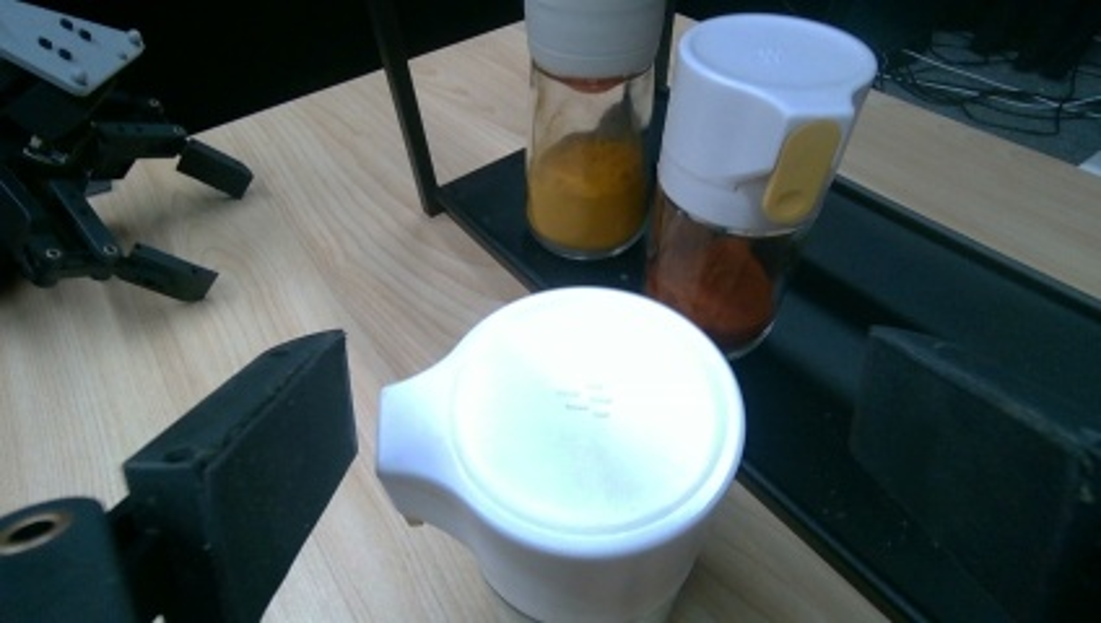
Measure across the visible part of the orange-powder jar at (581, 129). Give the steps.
Actual size ~ 5.3 cm
Edges: (531, 129), (647, 129)
Size in pixels = 647 - 531 = 116 px
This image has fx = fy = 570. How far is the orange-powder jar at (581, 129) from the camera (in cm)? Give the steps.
Depth = focal length * actual size / size in pixels = 570 * 5.3 / 116 = 26.0 cm
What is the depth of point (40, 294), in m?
0.319
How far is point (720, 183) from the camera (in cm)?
18.0
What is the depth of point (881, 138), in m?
0.397
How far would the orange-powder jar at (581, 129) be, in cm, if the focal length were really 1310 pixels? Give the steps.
Depth = focal length * actual size / size in pixels = 1310 * 5.3 / 116 = 59.9 cm
